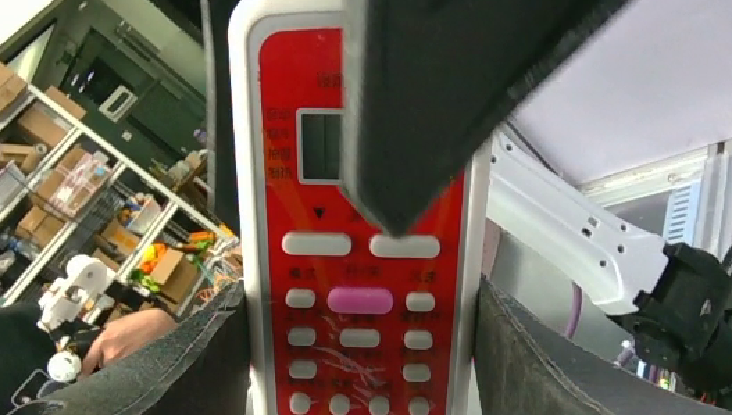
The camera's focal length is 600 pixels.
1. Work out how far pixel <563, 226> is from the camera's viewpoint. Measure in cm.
About 46.1 cm
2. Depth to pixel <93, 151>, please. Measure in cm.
About 335.6 cm
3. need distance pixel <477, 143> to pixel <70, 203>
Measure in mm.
About 3415 mm
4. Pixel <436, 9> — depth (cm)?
About 9.6 cm
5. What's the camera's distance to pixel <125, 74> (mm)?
About 4788 mm
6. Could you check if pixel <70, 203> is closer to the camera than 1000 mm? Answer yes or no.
No
